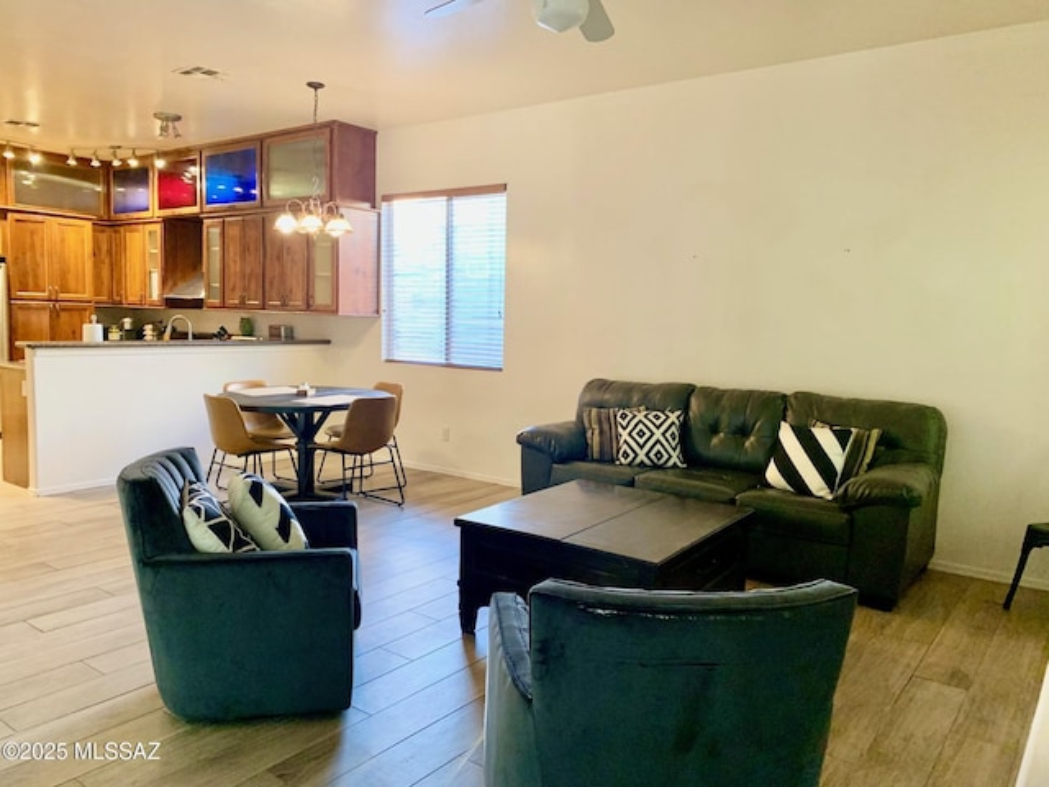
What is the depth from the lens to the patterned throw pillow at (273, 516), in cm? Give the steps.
Edges: (234, 475), (301, 550)
Physical span across the line of sight ~ 33.1 cm
Span in pixels = sqrt((301 - 234)**2 + (550 - 475)**2) = 101 px
Focal length ~ 740 px
Depth = focal length * physical span / span in pixels = 740 * 33.1 / 101 = 242.5 cm
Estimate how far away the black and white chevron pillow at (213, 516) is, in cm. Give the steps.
Edges: (186, 480), (246, 552)
Physical span across the line of sight ~ 29.3 cm
Span in pixels = sqrt((246 - 186)**2 + (552 - 480)**2) = 94 px
Depth = focal length * physical span / span in pixels = 740 * 29.3 / 94 = 230.7 cm
